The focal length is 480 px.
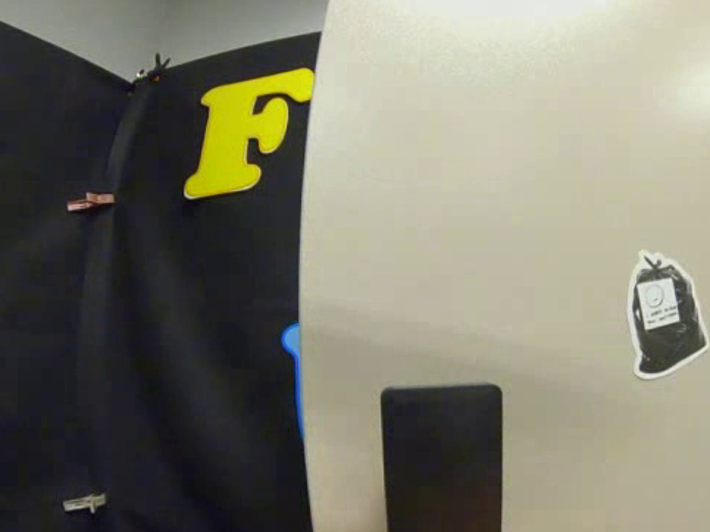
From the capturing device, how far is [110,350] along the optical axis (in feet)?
2.875

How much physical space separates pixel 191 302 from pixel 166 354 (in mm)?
126

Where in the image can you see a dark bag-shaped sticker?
(668, 316)

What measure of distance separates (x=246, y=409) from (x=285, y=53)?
84.7 cm

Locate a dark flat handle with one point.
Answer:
(441,495)

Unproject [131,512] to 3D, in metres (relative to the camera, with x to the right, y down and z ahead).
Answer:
(-0.488, 0.528, 0.786)

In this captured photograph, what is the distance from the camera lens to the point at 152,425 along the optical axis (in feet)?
2.799

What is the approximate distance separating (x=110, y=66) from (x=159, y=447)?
1.045 meters

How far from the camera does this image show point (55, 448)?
73.5 cm

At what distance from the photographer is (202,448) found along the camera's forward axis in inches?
32.10

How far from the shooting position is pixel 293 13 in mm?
1068

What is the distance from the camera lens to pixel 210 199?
0.932 m

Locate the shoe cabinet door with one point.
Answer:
(529, 246)

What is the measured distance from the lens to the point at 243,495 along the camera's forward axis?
30.49 inches

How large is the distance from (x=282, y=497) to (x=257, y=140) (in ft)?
2.528

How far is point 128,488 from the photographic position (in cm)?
79.9

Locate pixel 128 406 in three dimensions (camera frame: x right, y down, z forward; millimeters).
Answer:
(-468, 291, 857)
